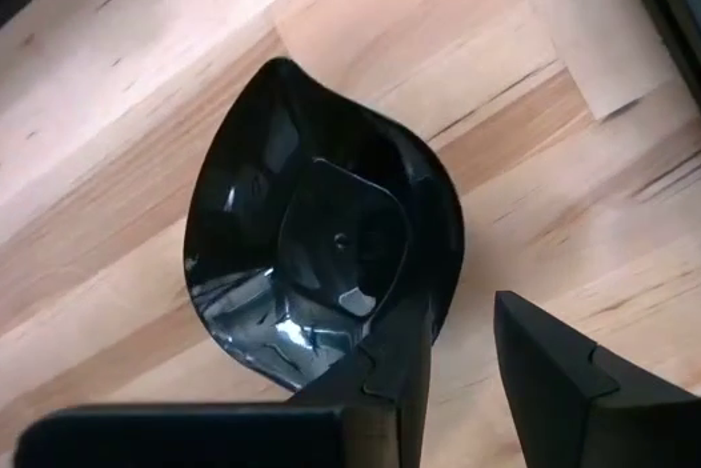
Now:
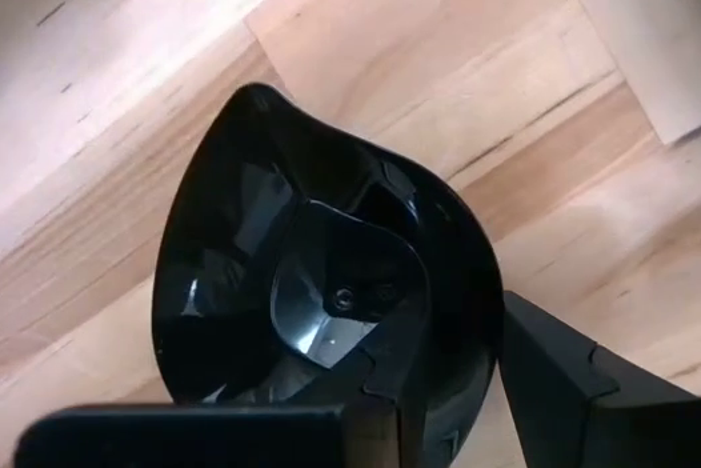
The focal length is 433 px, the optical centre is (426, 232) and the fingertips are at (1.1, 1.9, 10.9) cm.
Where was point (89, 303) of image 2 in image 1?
[125, 242]
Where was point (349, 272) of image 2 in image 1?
[346, 220]
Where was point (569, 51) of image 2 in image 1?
[523, 42]
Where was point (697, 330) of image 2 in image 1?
[621, 272]
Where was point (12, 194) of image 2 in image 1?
[65, 150]
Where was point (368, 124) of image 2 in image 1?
[363, 96]
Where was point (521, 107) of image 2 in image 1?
[485, 86]
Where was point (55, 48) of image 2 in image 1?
[108, 30]
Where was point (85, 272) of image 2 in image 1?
[124, 215]
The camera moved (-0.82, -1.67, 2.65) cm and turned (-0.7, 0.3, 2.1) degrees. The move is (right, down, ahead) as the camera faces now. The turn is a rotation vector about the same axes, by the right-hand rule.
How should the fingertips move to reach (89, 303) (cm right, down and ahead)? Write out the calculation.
Match in image 1: (125, 242)
Lens distortion: small
Corrected for the turn = (125, 242) rotated by (0.7, -0.3, -2.1) degrees = (122, 248)
Parallax in y = 248 − 303 = -55 px
Pixels from centre = 248 − 232 = 16 px
Depth = (focal length × move down − pixels from centre × move ahead) / parallax = (433 × (-1.67) − 16 × 2.65) / (-55) = (-723.11 − 42.4) / (-55) = -765.51 / (-55) = 13.9 cm
Right of the camera ≈ -11.0 cm
Down from the camera ≈ 2.3 cm
Offset = (right, down, depth) − fingertips = (-11.0, 2.3, 13.9) − (1.1, 1.9, 10.9) = (-12.1, 0.4, 3.0) cm
Would the fingertips close on that exact spot? no
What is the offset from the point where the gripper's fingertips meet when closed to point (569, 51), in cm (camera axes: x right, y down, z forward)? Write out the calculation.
Match in image 1: (523, 42)
Lens distortion: small
Corrected for the turn = (523, 42) rotated by (0.7, -0.3, -2.1) degrees = (514, 32)
Parallax in x = 514 − 569 = -55 px
Pixels from centre = 514 − 426 = 88 px
Depth = (focal length × move right − pixels from centre × move ahead) / parallax = (433 × (-0.82) − 88 × 2.65) / (-55) = (-355.06 − 233.2) / (-55) = -588.26 / (-55) = 10.7 cm
Right of the camera = (x − centre x) × depth / focal length = (569 − 426) × 10.7 / 433 = 3.5 cm
Down from the camera = (y − centre y) × depth / focal length = (51 − 232) × 10.7 / 433 = -4.5 cm
Offset = (right, down, depth) − fingertips = (3.5, -4.5, 10.7) − (1.1, 1.9, 10.9) = (2.4, -6.4, -0.2) cm
Would the fingertips close on that exact spot? no
